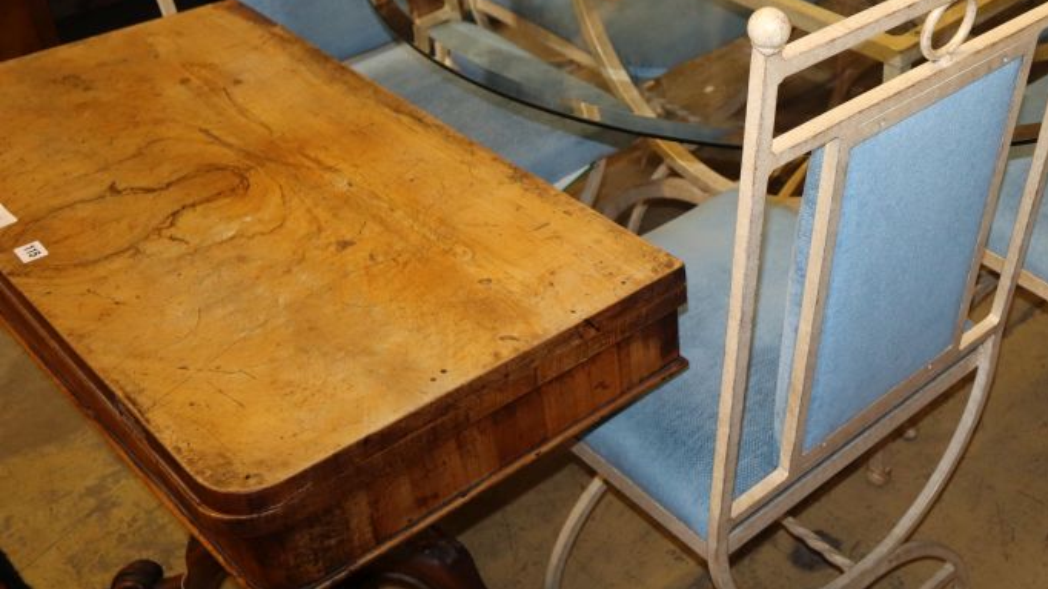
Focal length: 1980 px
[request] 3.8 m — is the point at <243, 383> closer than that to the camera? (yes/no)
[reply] yes
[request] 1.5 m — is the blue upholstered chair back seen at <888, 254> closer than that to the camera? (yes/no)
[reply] no
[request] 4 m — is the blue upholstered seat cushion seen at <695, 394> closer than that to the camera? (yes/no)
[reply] yes
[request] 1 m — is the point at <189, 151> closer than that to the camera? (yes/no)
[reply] no
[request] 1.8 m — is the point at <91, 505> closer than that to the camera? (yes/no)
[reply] no
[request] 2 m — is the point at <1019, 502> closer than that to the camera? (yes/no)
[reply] no
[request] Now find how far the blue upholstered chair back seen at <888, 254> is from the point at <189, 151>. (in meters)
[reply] 0.89 m
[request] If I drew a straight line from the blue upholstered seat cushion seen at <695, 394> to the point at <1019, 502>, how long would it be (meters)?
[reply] 0.89 m
